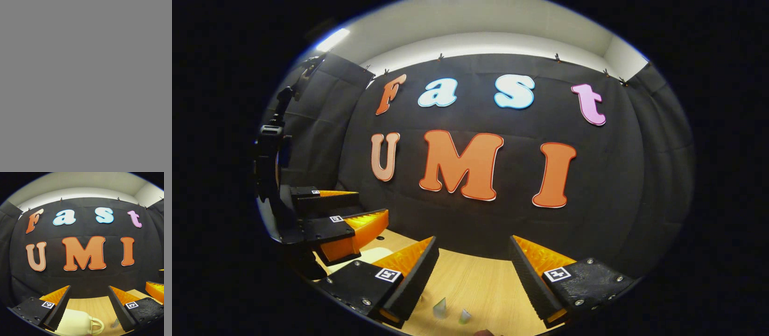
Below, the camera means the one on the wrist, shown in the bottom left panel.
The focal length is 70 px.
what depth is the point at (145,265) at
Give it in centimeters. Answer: 52.6 centimeters
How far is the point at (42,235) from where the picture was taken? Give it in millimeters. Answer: 551 millimeters
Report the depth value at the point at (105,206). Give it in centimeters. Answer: 53.9 centimeters
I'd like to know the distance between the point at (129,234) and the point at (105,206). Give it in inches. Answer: 15.3 inches
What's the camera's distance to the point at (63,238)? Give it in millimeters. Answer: 541 millimeters
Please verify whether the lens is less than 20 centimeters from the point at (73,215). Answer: No
